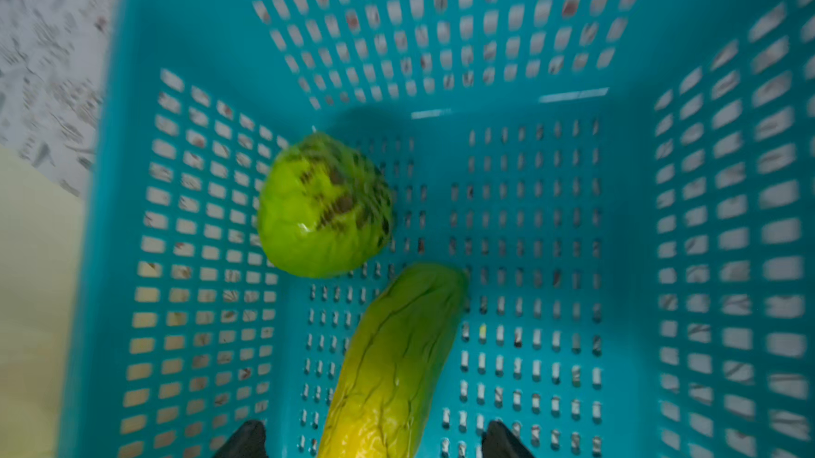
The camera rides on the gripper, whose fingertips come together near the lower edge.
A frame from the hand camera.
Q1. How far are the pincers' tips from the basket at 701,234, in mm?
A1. 144 mm.

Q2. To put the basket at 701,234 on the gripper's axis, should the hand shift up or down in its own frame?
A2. Up.

